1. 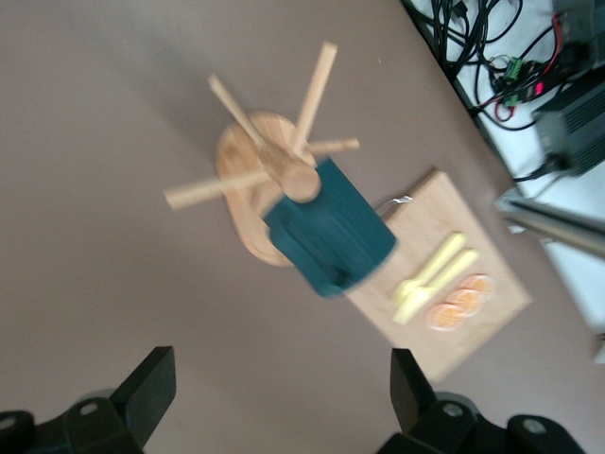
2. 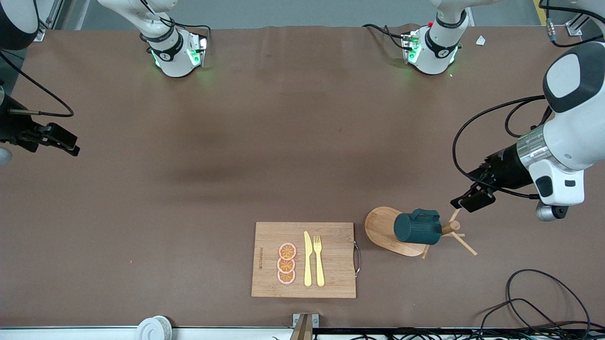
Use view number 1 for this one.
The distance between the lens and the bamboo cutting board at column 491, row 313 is 0.67 m.
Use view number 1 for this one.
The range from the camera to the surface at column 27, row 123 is 0.43 m.
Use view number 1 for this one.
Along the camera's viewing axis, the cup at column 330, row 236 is 0.27 m out.
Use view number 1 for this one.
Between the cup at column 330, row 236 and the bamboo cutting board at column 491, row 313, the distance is 0.53 m.
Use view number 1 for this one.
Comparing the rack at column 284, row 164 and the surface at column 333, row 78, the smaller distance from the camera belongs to the rack at column 284, row 164.
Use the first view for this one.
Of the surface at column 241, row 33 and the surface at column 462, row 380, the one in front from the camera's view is the surface at column 241, row 33.
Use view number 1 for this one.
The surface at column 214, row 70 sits 0.46 m from the camera.
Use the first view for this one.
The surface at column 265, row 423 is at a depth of 0.65 m.
